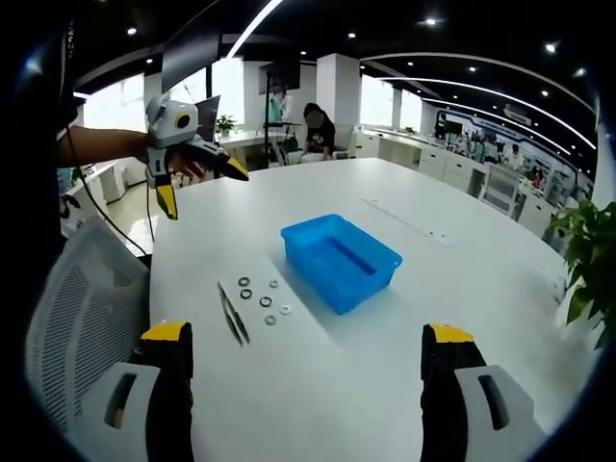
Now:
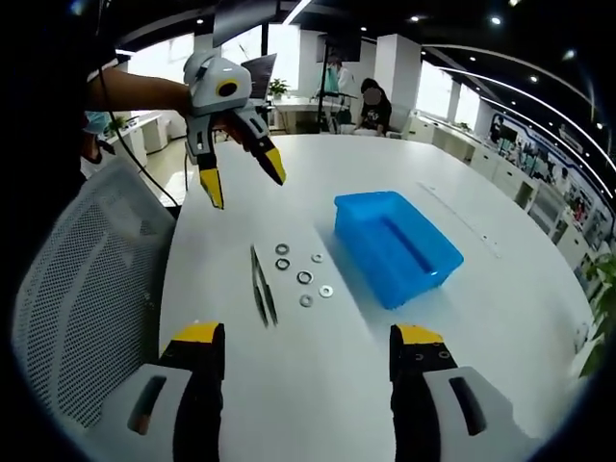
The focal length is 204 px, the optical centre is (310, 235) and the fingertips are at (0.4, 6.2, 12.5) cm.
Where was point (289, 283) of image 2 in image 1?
[254, 308]
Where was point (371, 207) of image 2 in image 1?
[314, 232]
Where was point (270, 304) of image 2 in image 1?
[241, 327]
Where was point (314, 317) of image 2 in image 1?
[278, 332]
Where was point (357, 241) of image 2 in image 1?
[305, 263]
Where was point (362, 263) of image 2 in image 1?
[313, 280]
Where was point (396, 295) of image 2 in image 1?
[345, 302]
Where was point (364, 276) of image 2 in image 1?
[317, 291]
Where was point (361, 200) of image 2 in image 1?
[304, 228]
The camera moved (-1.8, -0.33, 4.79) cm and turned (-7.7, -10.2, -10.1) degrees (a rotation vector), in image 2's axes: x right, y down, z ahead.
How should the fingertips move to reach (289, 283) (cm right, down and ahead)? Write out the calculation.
Same point in image 1: (254, 308)
Lens distortion: too large to triangulate
Depth ≈ 23.4 cm
Right of the camera = (x − centre x) × depth ÷ focal length = (289 − 310) × 23.4 ÷ 204 = -2.4 cm
Down from the camera = (y − centre y) × depth ÷ focal length = (283 − 235) × 23.4 ÷ 204 = 5.5 cm
Offset = (right, down, depth) − fingertips = (-2.4, 5.5, 23.4) − (0.4, 6.2, 12.5) = (-2.8, -0.7, 10.9) cm
If I closed now, would that point be between the fingertips? no
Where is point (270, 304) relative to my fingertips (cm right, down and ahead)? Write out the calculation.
Same point in image 1: (241, 327)
Lens distortion: too large to triangulate
Depth ≈ 21.1 cm
Right of the camera ≈ -4.3 cm
Down from the camera ≈ 7.5 cm
Offset = (right, down, depth) − fingertips = (-4.3, 7.5, 21.1) − (0.4, 6.2, 12.5) = (-4.7, 1.3, 8.6) cm
If I closed now, would that point be between the fingertips? no
